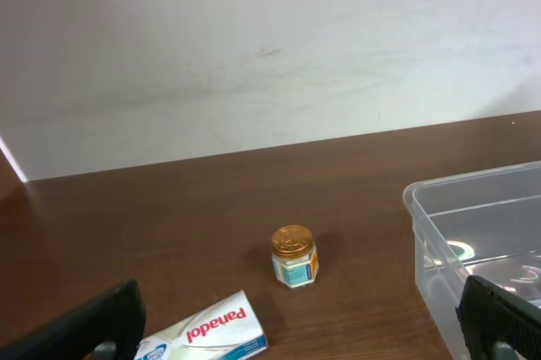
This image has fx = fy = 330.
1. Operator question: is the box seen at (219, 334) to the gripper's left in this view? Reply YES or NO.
YES.
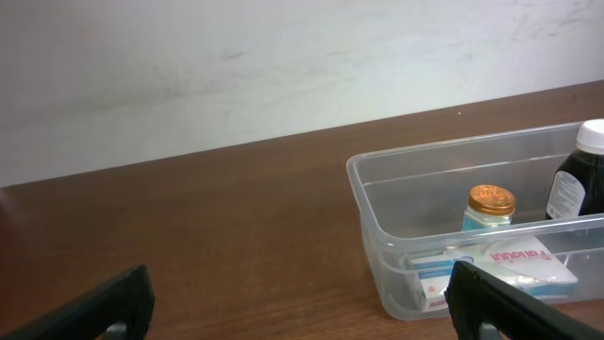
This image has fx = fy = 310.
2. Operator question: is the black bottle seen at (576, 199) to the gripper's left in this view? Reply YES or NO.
NO.
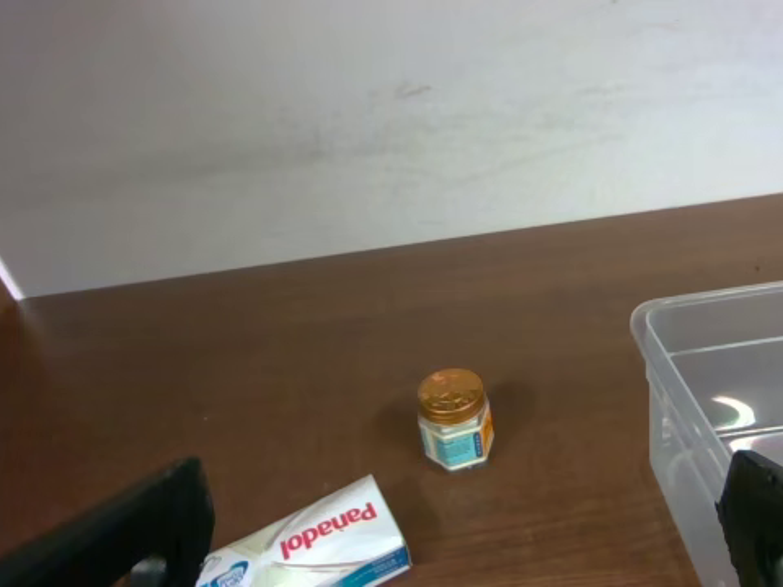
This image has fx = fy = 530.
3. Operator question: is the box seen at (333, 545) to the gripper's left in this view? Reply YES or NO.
YES.
